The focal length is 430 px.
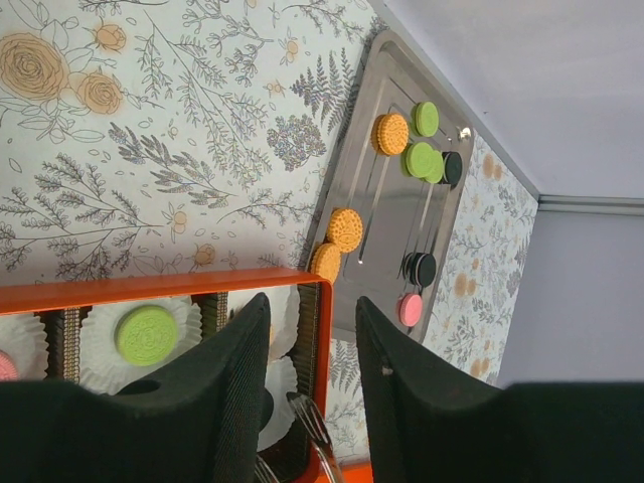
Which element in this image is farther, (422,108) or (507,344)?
(507,344)

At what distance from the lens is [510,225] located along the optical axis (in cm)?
80.6

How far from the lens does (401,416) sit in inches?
2.66

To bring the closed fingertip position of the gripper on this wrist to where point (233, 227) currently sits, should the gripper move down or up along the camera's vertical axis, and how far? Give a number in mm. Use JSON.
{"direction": "up", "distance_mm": 32}

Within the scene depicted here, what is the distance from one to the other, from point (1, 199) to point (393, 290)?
1.400ft

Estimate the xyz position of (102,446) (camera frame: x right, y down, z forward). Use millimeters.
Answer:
(-21, 19, 40)

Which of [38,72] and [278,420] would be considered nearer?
[38,72]

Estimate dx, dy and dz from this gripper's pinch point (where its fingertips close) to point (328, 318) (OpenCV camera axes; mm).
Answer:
(9, 50, 244)

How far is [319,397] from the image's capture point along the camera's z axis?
400 mm

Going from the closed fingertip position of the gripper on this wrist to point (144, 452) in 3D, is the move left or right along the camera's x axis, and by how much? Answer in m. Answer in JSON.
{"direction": "left", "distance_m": 0.018}

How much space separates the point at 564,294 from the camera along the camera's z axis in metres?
0.87

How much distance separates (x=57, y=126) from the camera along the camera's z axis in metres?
0.28

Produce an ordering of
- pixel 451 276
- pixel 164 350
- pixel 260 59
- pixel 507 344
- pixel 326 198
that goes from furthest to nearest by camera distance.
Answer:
pixel 507 344
pixel 451 276
pixel 326 198
pixel 260 59
pixel 164 350

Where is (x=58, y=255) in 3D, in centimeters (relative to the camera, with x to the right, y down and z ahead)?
(-17.6, 0.9, 28.6)

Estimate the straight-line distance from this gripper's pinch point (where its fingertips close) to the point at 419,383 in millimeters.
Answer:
77

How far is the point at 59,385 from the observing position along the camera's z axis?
34 millimetres

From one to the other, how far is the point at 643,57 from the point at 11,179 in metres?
0.60

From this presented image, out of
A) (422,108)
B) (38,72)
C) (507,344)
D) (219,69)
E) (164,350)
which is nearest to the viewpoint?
(38,72)

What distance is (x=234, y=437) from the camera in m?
0.08

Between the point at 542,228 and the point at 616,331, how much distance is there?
0.25 meters

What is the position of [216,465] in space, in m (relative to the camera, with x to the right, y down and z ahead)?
(-0.017, 0.036, 0.069)

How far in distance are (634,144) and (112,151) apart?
0.71m

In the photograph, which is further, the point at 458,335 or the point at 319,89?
the point at 458,335

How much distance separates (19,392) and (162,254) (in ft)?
1.05

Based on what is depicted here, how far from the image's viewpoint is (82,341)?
0.29 metres

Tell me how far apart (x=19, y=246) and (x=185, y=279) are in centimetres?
10.7

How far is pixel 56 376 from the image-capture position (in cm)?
25.8
